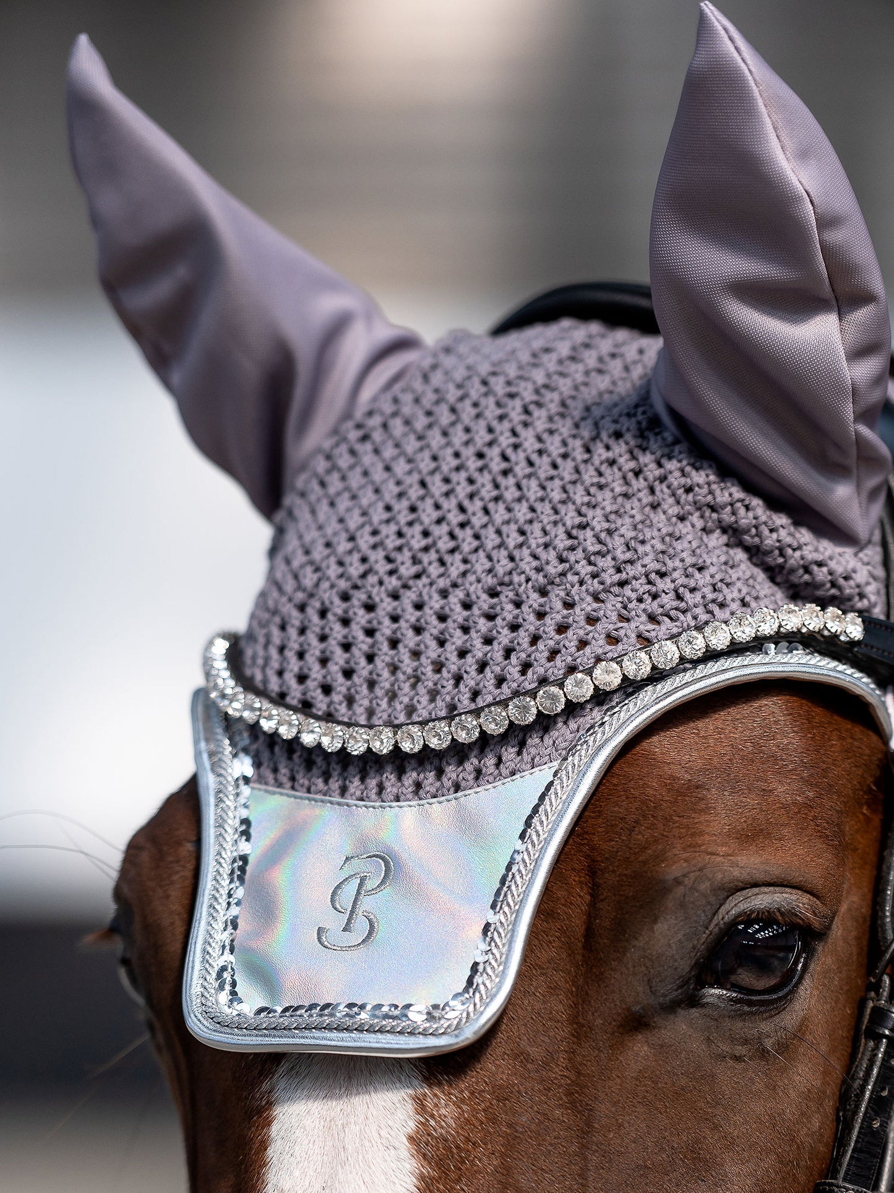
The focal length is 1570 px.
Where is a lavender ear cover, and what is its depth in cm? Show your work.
Location: (222, 296)
Endpoints: (68, 70), (322, 439)
Span in the image = sqrt((322 - 68)^2 + (439 - 70)^2) = 448 px
Real span: about 16.0 cm
Depth = focal length * real span / span in the image = 1570 * 16.0 / 448 = 56.1 cm
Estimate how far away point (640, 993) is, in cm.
42.2
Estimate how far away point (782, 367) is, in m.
0.430
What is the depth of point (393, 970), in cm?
40.9
